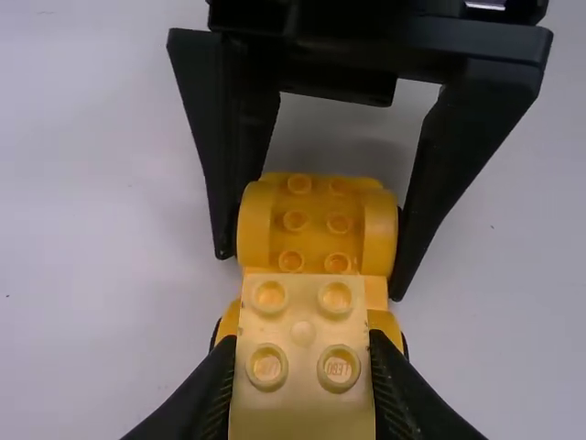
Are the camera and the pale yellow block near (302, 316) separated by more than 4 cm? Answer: Yes
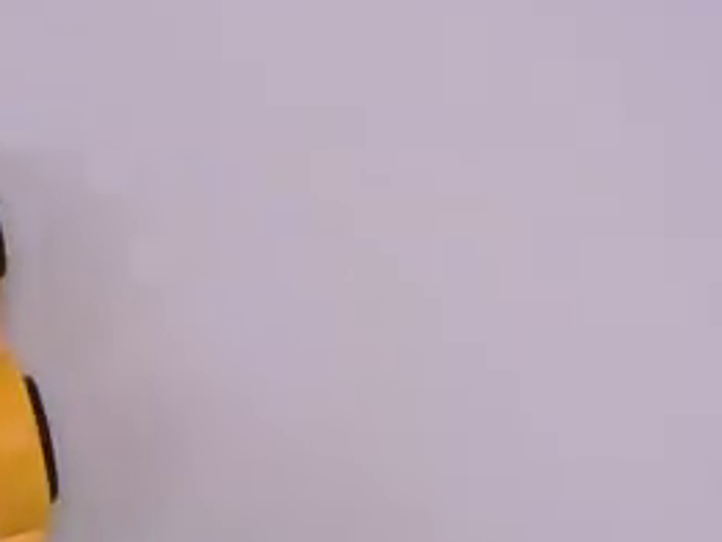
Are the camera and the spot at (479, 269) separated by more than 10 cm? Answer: Yes
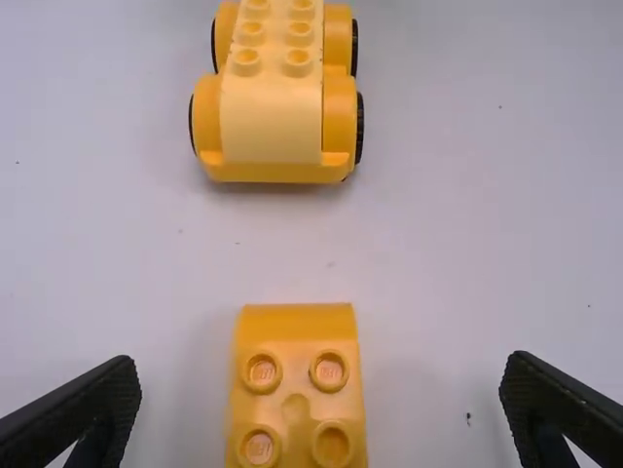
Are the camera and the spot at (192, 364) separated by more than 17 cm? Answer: No
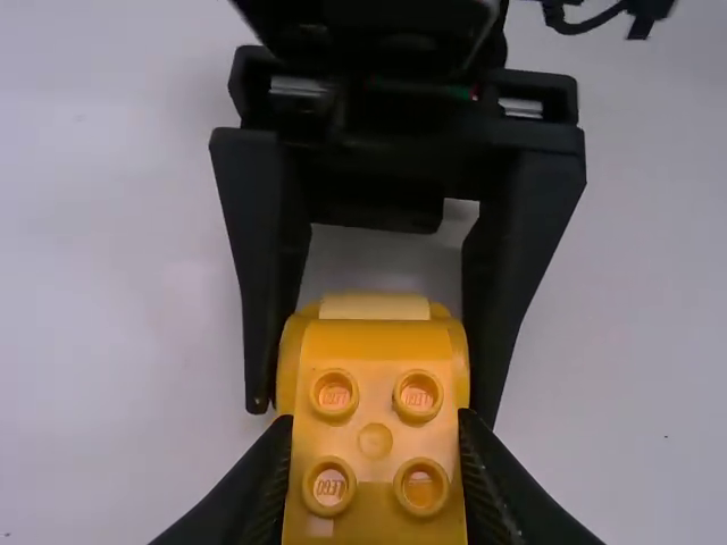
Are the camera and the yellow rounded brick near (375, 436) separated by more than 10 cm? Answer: No
